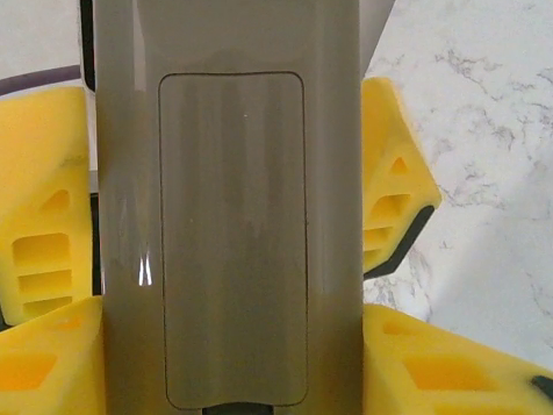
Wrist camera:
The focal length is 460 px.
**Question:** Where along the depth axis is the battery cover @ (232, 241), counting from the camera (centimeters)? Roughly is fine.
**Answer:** 8cm

